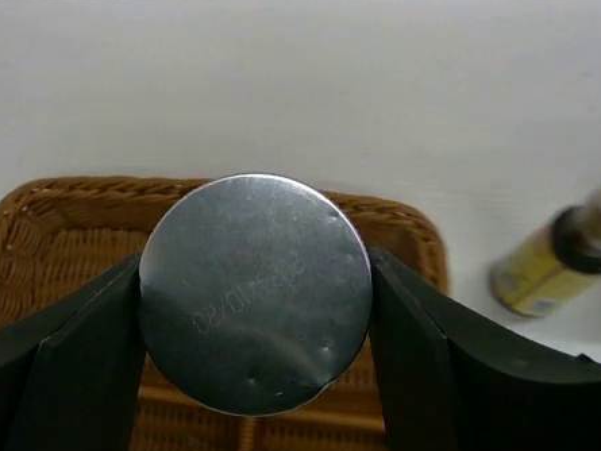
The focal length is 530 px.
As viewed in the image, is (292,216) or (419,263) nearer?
(292,216)

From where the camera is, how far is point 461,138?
407mm

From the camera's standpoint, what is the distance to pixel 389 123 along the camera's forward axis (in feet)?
1.361

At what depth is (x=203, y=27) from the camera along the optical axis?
18.07 inches

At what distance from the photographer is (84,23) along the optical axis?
0.470 meters

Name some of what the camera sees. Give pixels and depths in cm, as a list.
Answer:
- silver-capped bottle (257, 290): 12.9 cm

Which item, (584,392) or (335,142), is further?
(335,142)

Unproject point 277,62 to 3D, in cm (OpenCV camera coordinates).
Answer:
(-1.9, -13.7, 44.1)

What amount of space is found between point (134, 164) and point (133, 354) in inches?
12.44

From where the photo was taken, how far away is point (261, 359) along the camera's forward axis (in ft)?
0.414

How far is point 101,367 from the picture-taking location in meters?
0.104

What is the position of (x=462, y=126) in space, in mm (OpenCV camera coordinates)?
(125, -77, 411)

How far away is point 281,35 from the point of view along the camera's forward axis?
1.478ft

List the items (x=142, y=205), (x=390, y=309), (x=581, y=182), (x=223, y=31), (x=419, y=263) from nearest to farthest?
(x=390, y=309)
(x=419, y=263)
(x=142, y=205)
(x=581, y=182)
(x=223, y=31)

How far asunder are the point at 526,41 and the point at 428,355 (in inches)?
16.51

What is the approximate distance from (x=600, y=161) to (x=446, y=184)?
0.114 meters

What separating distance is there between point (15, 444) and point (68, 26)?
19.17 inches

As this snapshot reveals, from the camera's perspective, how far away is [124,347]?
4.69 inches
